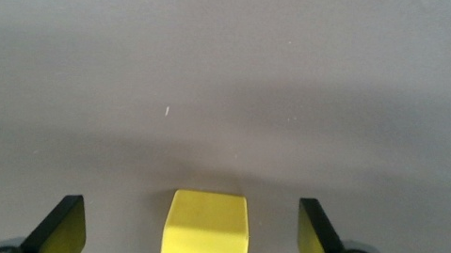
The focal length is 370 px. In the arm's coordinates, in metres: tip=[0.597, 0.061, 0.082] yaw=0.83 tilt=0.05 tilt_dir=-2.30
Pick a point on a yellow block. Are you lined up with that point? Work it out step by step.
Yellow block: pixel (204, 237)
Where the gripper would land: (207, 148)
Offset right in the image ≈ 0.001 m
Offset up in the image ≈ -0.037 m
Image right, in the arm's axes = (cos(yaw), sin(yaw)) = (cos(0.83), sin(0.83)) = (0.675, 0.738)
Image up, in the arm's axes = (-sin(yaw), cos(yaw)) = (-0.738, 0.675)
Move = offset right × image right + offset up × image up = 0.001 × (0.675, 0.738) + (-0.037) × (-0.738, 0.675) = (0.028, -0.024) m
Target = tip + move = (0.597, 0.061) + (0.028, -0.024) = (0.625, 0.037) m
Distance to move = √(0.028² + (-0.024)²) = 0.037 m
Lined up (within 0.02 m)? 0.037 ≥ 0.02, so no
